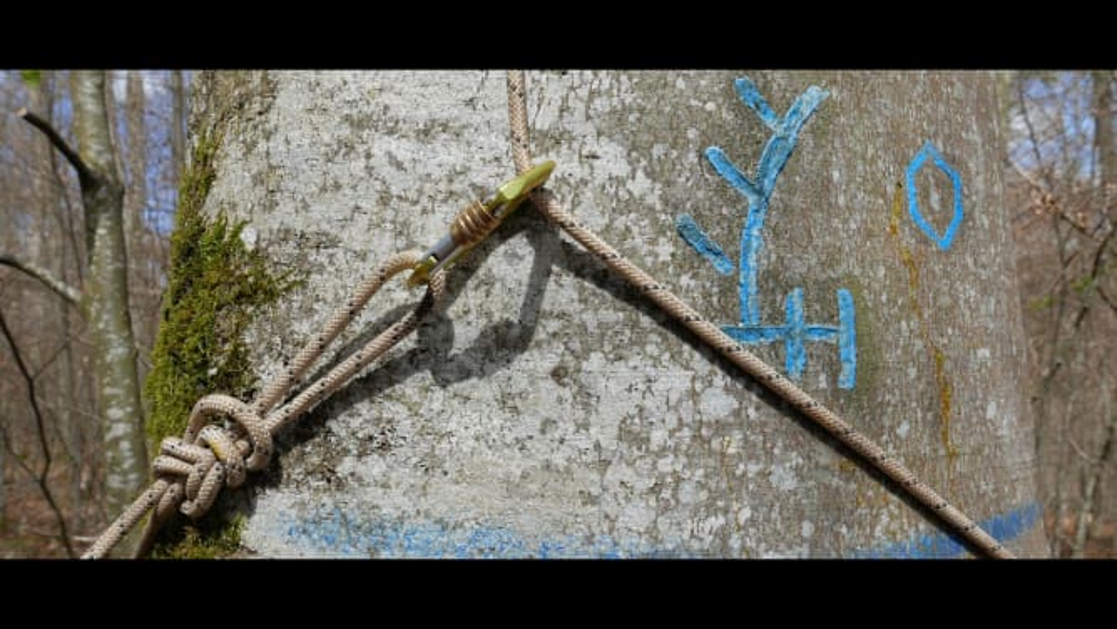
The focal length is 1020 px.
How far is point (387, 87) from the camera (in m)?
0.642
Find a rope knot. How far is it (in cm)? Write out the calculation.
Pixel: (211, 455)
Edge pixels: (156, 514), (253, 410)
Apparent size = sqrt((253 - 156)^2 + (514 - 410)^2) = 142 px
Physical size: about 8.7 cm
Depth = focal length * physical size / apparent size = 1020 * 8.7 / 142 = 62.5 cm
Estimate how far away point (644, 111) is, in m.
0.641
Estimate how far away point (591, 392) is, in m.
0.618
